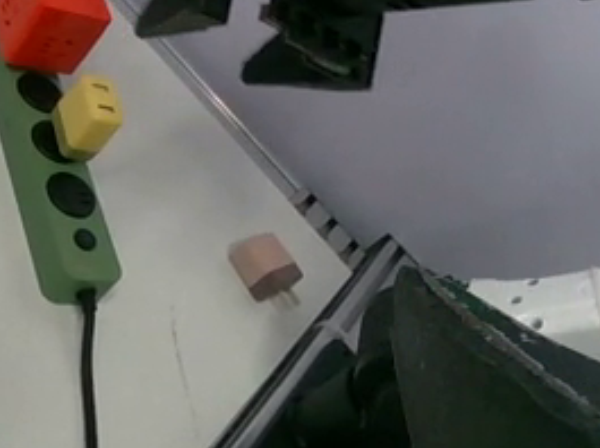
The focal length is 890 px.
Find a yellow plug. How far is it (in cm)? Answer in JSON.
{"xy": [89, 112], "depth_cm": 57.3}
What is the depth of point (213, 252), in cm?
68.9
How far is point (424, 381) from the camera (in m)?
0.130
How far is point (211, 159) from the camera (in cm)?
76.6
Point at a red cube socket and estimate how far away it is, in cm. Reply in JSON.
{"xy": [48, 10], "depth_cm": 59.3}
